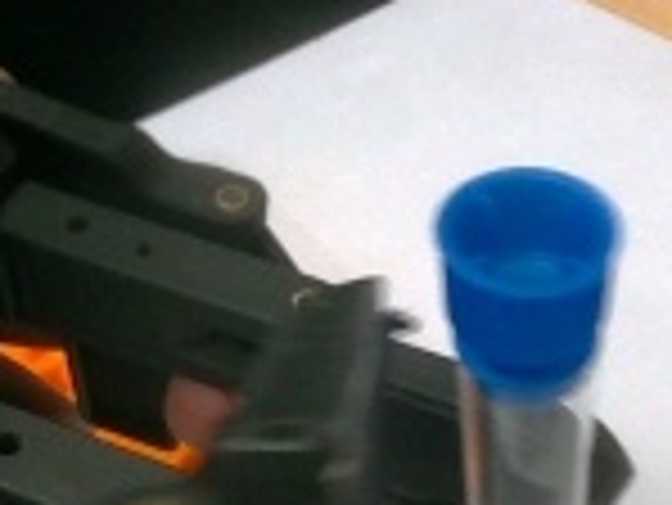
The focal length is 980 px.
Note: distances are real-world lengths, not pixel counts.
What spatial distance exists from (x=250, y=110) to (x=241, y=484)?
1.556 feet

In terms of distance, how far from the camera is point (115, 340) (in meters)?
0.152

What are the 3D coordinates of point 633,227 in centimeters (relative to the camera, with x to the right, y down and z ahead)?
(12.4, -1.0, 39.6)

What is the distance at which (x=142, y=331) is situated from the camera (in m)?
0.149

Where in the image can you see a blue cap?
(529, 277)

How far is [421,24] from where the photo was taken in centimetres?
56.7

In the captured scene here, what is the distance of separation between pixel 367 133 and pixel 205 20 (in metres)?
0.705

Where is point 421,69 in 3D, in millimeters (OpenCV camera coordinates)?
(48, -97, 529)

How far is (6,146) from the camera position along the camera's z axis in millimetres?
154

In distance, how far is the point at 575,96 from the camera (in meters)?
0.478

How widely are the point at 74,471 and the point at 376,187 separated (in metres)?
0.345

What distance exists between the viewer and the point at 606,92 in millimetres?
476

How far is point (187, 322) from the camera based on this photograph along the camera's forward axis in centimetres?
14.5

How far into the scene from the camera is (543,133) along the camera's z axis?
0.462 meters
